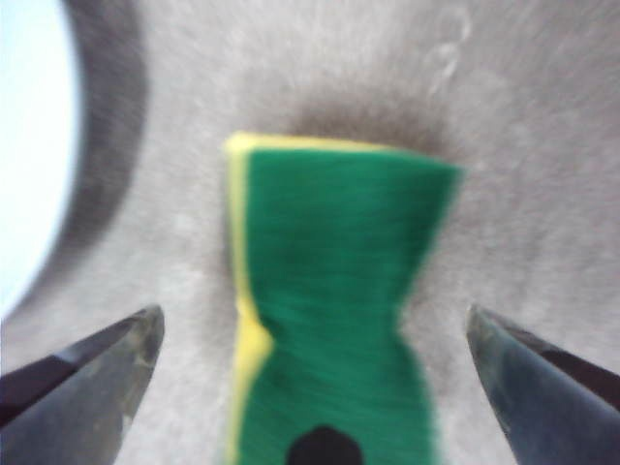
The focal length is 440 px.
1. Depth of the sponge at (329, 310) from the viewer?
I'd say 132mm.
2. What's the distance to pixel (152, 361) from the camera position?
Roughly 121mm from the viewpoint.
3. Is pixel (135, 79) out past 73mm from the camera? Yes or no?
yes
